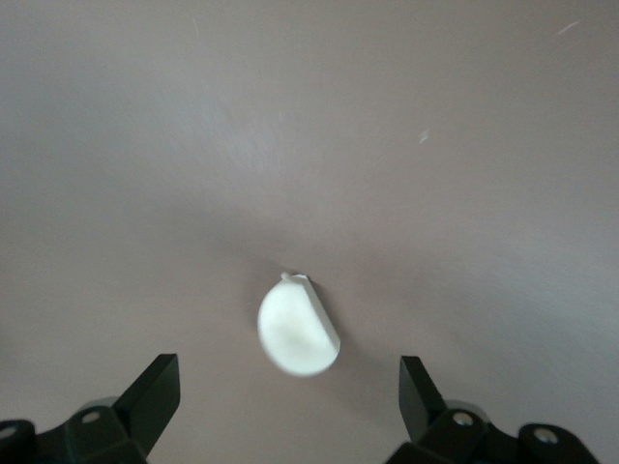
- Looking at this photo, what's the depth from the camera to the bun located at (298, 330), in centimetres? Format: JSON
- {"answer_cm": 24.8}
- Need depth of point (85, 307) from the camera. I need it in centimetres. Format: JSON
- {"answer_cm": 28.0}
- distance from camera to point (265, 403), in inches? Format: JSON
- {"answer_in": 10.7}
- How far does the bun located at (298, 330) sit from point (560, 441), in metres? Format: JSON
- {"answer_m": 0.171}
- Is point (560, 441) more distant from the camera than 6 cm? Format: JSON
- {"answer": true}
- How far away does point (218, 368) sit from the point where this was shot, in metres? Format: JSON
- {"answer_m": 0.274}
